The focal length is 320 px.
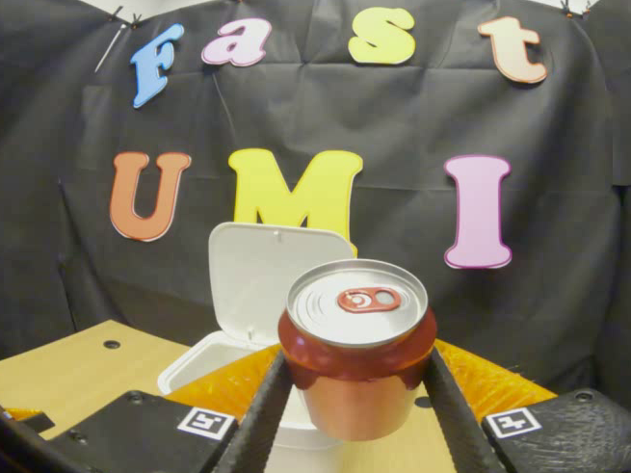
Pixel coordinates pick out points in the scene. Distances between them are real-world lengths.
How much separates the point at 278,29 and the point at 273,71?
19.8 cm

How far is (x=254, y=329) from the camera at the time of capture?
1.365 feet

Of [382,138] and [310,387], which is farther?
[382,138]

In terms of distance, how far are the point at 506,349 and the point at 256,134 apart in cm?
93.0

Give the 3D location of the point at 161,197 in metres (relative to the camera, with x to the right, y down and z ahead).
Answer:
(-0.468, -0.121, 0.835)

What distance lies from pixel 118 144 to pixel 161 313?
643 millimetres

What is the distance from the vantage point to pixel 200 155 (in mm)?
811

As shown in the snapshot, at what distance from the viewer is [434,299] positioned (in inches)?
26.78

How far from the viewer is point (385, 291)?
11.8cm

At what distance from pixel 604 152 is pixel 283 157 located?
2.874 feet

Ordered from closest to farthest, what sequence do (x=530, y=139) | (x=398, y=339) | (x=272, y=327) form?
(x=398, y=339) → (x=272, y=327) → (x=530, y=139)

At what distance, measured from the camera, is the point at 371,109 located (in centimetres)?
70.5

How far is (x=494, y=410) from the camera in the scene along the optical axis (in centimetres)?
7.0

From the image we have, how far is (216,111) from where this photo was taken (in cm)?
79.8

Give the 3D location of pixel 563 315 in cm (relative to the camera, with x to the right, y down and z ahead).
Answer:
(63.3, 26.2, 58.9)

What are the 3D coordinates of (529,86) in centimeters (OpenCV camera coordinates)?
(55.0, -44.4, 56.7)

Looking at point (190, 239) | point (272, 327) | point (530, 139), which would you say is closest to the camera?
point (272, 327)

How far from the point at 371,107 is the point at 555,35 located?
666 mm

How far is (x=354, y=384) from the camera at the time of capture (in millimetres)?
102

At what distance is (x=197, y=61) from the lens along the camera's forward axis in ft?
2.647

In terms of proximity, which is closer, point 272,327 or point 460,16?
point 272,327

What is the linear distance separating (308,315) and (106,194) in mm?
1053

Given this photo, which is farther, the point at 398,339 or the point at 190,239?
the point at 190,239
